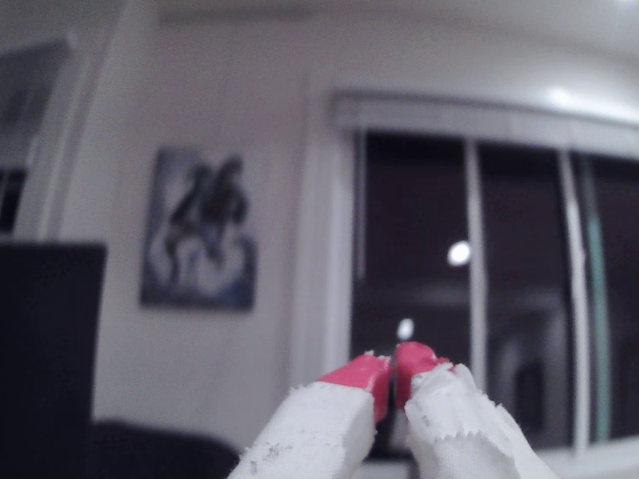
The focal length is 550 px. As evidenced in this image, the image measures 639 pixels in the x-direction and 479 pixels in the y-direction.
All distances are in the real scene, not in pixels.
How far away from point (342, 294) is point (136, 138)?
76.3 centimetres

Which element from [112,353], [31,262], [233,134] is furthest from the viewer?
[233,134]

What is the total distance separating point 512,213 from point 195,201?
2.988 feet

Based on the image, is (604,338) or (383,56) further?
(383,56)

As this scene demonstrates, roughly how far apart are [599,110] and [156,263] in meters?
1.462

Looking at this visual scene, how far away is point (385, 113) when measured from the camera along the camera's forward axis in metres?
1.568

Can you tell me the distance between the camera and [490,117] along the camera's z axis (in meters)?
1.570

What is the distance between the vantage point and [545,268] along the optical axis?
1.496 m

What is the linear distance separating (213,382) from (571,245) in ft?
3.633

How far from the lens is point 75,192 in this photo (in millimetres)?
1398

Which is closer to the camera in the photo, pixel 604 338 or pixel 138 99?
pixel 604 338

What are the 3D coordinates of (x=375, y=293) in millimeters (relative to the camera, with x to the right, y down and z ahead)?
(149, 145, 1468)

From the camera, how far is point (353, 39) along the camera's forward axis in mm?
1652

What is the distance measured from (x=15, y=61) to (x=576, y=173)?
189.9cm

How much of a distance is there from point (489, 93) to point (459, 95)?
104mm

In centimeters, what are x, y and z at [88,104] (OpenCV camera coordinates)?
(-69.0, -40.3, 144.6)

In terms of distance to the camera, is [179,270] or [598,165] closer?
[179,270]

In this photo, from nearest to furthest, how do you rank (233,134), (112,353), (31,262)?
(31,262), (112,353), (233,134)

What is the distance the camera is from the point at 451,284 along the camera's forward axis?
147.9cm

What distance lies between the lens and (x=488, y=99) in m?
1.582

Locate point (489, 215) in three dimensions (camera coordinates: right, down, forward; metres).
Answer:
(0.492, -0.071, 1.533)

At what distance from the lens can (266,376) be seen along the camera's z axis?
138.4 cm

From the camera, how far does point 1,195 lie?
1.348 m
